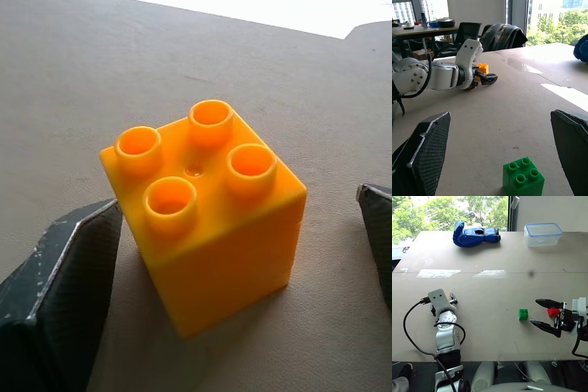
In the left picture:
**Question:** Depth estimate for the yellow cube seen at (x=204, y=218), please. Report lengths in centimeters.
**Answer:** approximately 7.0 centimeters

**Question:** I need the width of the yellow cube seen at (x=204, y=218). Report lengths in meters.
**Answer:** approximately 0.034 meters

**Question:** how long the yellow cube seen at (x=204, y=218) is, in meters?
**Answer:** approximately 0.049 meters

